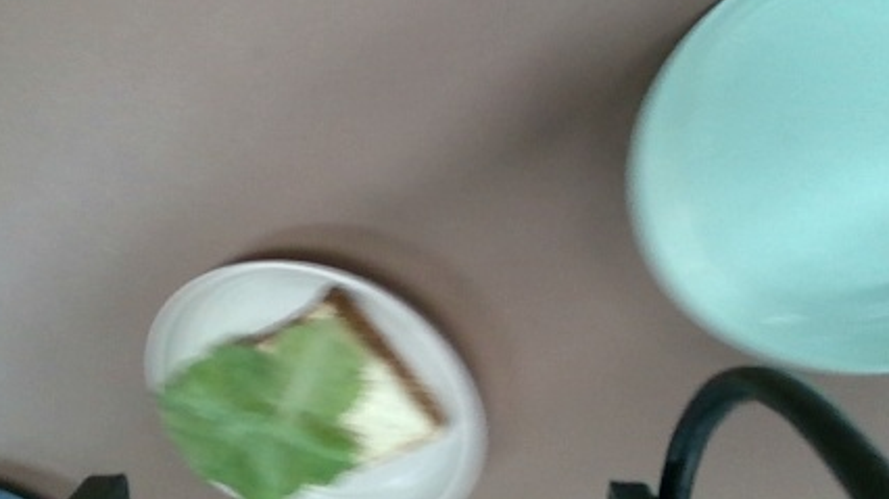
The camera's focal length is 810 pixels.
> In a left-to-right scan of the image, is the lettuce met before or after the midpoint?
before
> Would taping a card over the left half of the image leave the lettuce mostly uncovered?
no
